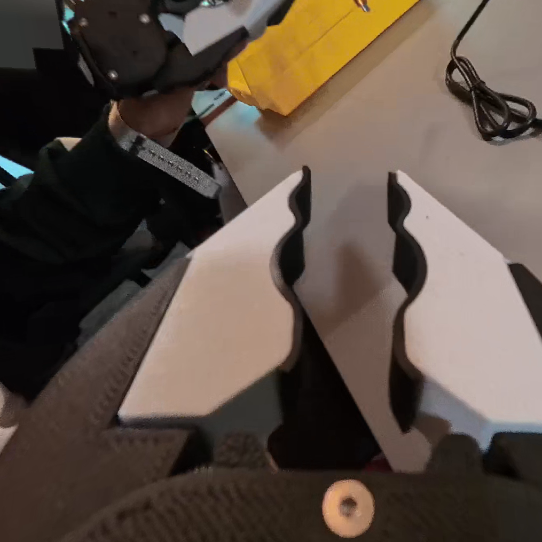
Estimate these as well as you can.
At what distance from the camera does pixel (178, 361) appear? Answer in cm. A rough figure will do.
8 centimeters

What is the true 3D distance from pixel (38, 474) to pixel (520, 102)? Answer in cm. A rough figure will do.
30 centimeters

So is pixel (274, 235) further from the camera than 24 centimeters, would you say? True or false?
false

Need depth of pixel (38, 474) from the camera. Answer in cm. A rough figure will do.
7 centimeters

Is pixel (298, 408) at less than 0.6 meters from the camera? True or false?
true

